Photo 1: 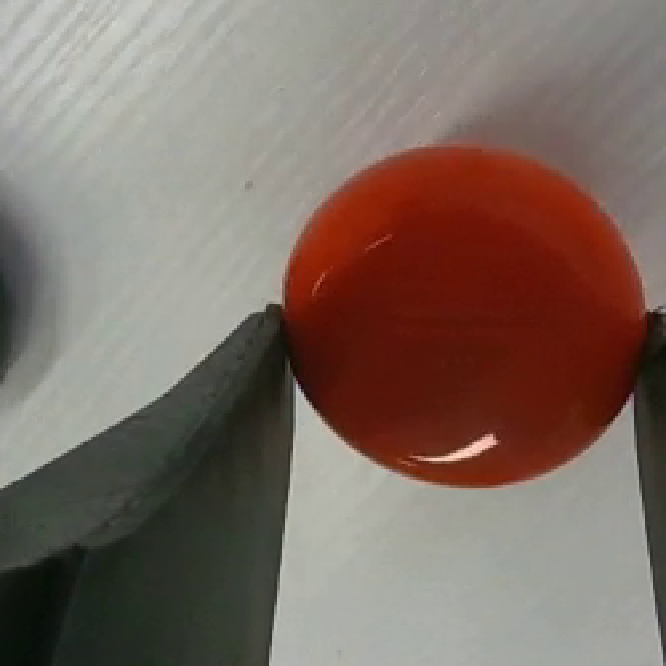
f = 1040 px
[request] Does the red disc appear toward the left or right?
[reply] right
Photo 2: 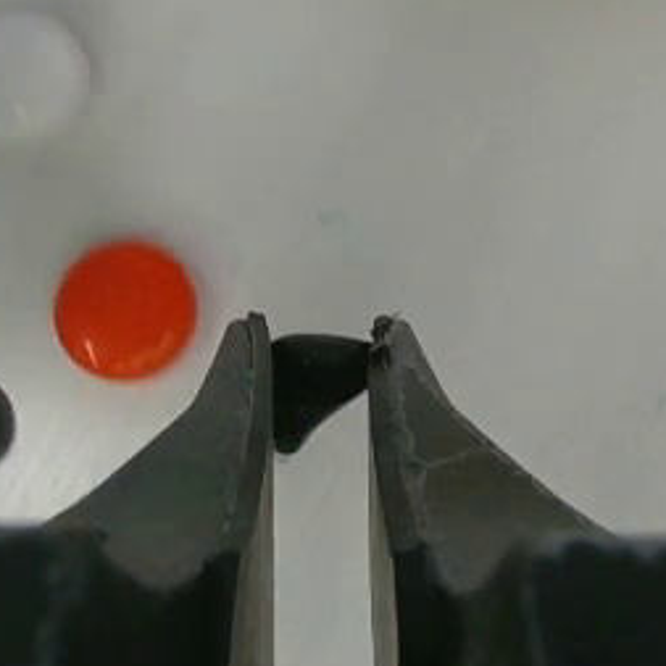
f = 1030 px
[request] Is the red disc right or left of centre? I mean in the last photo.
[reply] left
